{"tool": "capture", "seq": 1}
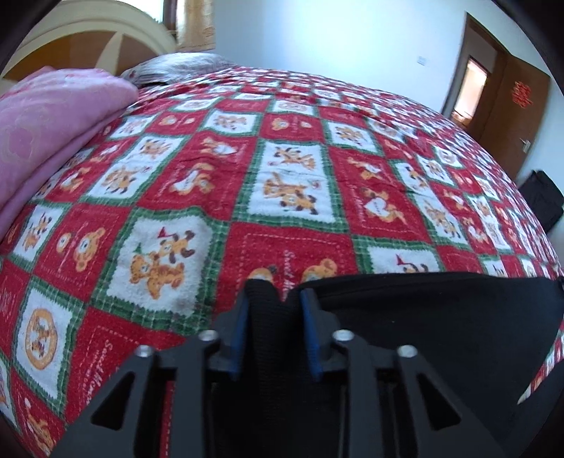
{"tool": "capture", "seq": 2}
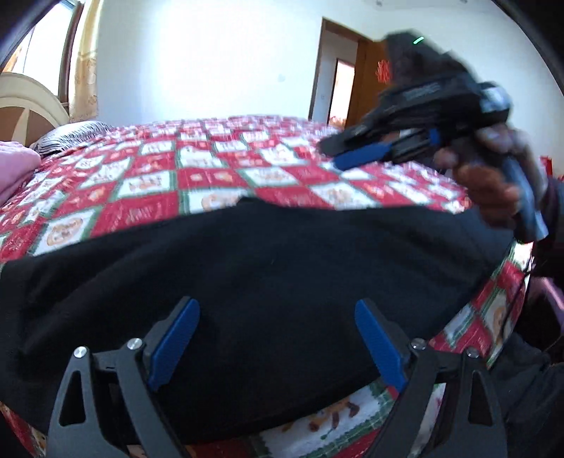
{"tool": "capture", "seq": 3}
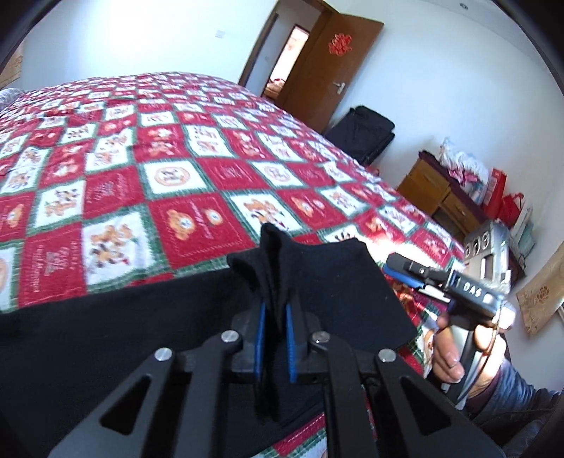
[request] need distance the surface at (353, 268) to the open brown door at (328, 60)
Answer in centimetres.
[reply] 274.3 cm
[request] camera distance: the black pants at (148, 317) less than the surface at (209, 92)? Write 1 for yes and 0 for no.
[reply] 1
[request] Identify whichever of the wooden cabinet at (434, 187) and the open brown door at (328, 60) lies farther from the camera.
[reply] the open brown door
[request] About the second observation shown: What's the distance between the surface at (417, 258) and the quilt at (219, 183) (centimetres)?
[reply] 25.4 cm
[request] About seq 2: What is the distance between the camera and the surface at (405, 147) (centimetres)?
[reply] 16.5 cm
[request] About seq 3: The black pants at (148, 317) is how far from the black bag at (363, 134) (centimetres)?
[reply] 223.1 cm
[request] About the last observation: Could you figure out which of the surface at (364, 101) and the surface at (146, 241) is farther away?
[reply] the surface at (364, 101)
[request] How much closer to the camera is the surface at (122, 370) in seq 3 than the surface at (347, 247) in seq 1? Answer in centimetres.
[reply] 6.4 cm
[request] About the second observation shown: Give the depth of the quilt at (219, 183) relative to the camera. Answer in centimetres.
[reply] 27.4 cm
